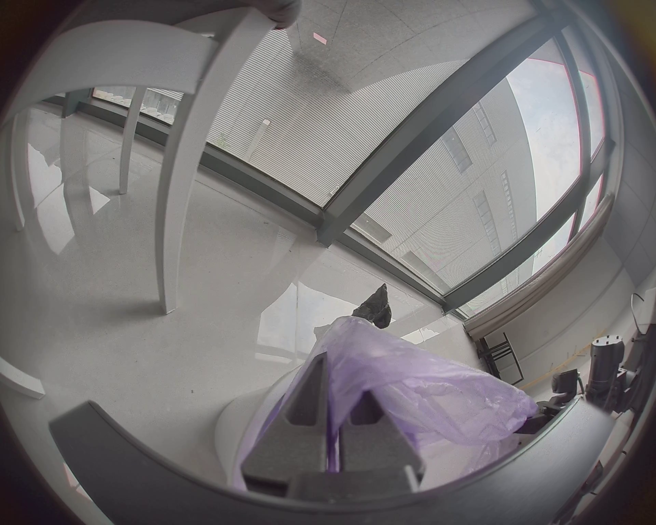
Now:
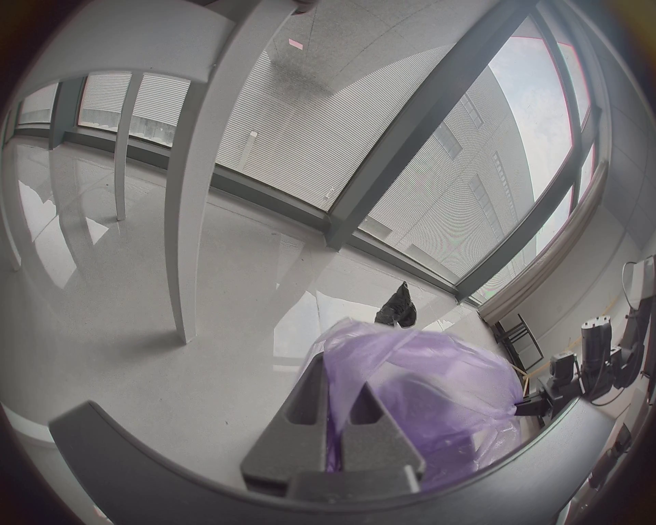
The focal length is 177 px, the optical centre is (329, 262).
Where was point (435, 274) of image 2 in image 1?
[425, 282]
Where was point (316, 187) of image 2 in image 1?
[316, 181]
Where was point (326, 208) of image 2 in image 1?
[322, 204]
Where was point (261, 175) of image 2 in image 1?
[262, 164]
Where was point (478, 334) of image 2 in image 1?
[461, 347]
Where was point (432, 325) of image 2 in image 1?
[415, 333]
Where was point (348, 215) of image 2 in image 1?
[341, 213]
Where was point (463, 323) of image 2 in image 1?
[447, 335]
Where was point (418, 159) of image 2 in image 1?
[418, 167]
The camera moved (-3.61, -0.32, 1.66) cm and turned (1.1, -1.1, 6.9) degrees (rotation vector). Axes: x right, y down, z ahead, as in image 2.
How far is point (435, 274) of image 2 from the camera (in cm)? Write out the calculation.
Same point in image 1: (425, 282)
Lens distortion: too large to triangulate
Depth ≈ 122.5 cm
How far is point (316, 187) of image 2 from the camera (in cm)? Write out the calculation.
Same point in image 1: (316, 181)
Lens distortion: small
Corrected for the turn = (316, 181) rotated by (-1.1, 1.1, -6.9) degrees = (310, 187)
Parallax in x = 310 - 316 = -6 px, too small to triangulate
Depth ≈ 70.0 cm
